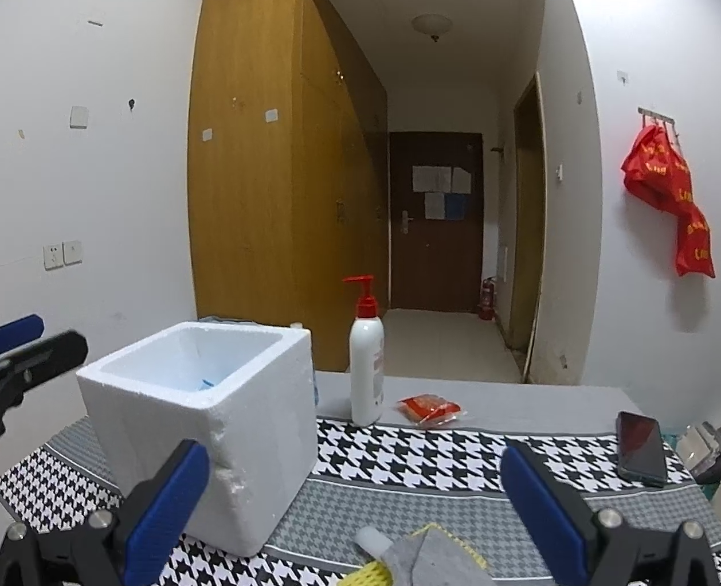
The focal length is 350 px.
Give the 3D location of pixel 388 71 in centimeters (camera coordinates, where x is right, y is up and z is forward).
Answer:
(28.3, 225.0, 303.6)

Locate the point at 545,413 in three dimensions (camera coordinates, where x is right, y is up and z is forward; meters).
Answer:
(0.286, -0.175, 0.462)

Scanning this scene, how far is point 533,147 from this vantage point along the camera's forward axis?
233.0 cm

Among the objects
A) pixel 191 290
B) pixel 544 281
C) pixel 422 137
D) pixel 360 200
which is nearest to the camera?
pixel 191 290

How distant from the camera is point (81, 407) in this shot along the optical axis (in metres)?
0.97

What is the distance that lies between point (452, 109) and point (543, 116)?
2.02 m

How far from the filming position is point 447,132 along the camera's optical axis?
3.56 m

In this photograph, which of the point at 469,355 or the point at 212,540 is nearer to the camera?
the point at 212,540

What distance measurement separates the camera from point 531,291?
2.60 metres

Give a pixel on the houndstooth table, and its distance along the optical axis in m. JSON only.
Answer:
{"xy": [446, 456], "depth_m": 0.382}

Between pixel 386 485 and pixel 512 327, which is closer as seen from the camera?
pixel 386 485

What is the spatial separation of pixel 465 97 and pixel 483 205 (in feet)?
4.21

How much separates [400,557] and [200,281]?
1719 mm

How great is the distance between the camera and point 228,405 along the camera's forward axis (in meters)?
0.21

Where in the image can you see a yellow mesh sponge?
[367,585]

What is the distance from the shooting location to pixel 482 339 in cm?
302.6

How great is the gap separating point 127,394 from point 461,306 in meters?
3.92

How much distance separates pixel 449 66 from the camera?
280.4 centimetres

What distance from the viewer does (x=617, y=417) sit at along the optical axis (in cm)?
41.4
